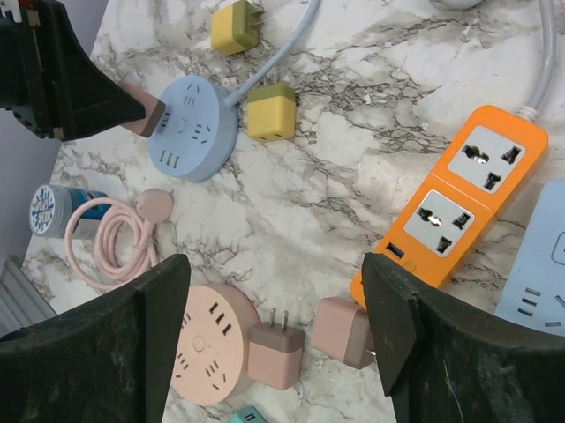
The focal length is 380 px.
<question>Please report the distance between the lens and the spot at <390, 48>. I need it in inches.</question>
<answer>about 12.2 inches</answer>
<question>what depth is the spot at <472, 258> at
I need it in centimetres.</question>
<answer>about 26.0 centimetres</answer>
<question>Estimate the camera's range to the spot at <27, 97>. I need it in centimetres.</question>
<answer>about 28.2 centimetres</answer>
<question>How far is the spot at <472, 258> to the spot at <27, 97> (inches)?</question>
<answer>about 13.3 inches</answer>
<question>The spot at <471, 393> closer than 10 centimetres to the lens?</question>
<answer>yes</answer>
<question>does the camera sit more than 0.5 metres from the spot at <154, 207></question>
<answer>no</answer>
